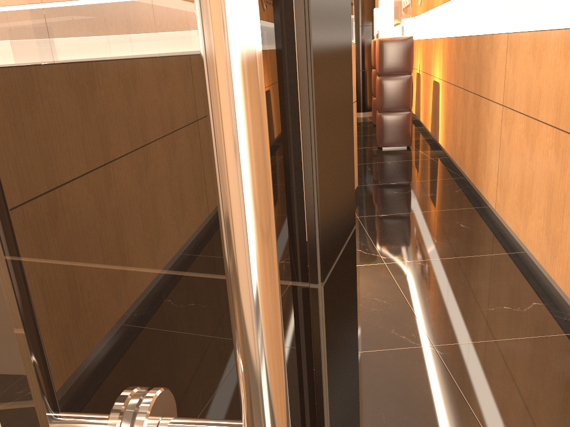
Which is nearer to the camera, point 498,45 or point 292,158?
point 292,158

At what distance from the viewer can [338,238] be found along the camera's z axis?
1243mm

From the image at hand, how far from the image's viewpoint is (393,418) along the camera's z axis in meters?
2.00

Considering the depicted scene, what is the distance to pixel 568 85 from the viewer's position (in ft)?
8.39

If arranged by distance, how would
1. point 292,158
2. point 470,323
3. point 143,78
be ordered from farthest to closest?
point 470,323
point 292,158
point 143,78

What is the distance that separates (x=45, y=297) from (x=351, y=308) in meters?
1.33

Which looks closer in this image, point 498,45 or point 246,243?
point 246,243

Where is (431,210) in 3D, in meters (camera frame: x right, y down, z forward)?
(1.30, -0.02, 4.37)

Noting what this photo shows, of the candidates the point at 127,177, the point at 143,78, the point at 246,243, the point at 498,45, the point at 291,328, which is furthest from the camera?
the point at 498,45

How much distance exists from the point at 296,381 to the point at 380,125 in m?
6.34

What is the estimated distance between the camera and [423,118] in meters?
8.18

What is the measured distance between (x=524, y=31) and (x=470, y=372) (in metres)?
2.27

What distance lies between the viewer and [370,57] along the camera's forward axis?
9870 mm

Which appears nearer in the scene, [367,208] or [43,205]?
[43,205]

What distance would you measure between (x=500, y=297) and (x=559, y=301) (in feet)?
1.00

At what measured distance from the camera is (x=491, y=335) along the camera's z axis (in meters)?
2.50

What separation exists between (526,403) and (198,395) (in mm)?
2084

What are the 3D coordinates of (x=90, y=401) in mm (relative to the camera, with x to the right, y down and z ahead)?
(-83, 80, 210)

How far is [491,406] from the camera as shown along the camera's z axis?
2022 mm

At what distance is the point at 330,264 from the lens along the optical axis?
3.85ft

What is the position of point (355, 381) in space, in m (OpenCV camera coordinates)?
(0.23, 0.54, 1.58)

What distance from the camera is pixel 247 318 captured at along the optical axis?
0.22 m

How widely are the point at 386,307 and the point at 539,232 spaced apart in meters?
1.07
